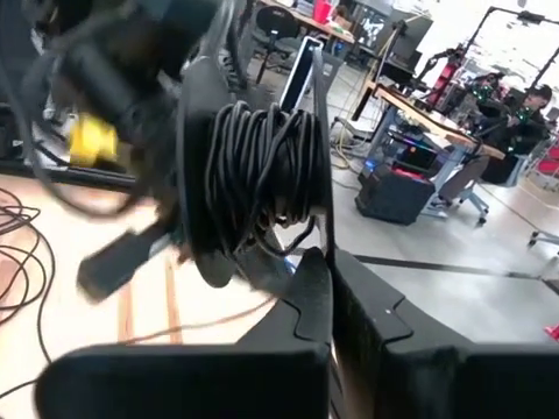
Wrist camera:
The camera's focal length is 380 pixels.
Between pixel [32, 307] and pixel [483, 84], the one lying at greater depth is pixel [483, 84].
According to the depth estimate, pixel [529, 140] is 3.12 metres from the camera.
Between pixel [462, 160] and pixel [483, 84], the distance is 0.70 metres.
